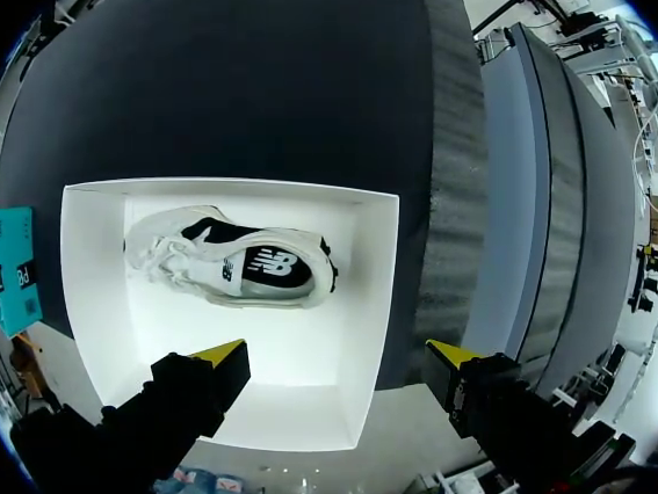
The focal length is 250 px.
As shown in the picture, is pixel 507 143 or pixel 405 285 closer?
pixel 405 285

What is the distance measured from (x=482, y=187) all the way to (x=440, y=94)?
180 millimetres

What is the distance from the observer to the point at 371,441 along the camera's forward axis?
0.370 metres

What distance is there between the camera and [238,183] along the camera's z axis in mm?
193

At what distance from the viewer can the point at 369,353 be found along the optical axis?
23.9 centimetres

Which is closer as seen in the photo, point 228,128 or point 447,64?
point 228,128

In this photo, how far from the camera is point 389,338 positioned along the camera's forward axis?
1.224ft

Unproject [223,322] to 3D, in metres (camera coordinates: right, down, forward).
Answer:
(-0.159, 0.112, 0.331)

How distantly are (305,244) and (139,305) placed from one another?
310 millimetres

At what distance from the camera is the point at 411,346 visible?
382 millimetres

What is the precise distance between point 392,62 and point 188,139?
347 mm

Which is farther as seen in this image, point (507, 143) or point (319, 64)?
point (507, 143)

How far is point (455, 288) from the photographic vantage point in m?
0.379

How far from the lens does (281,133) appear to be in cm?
31.2

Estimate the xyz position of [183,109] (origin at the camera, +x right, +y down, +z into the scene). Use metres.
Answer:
(-0.225, -0.212, 0.285)

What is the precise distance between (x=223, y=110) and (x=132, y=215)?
0.213 metres

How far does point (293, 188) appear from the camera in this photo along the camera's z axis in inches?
8.34

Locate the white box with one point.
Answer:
(363, 314)
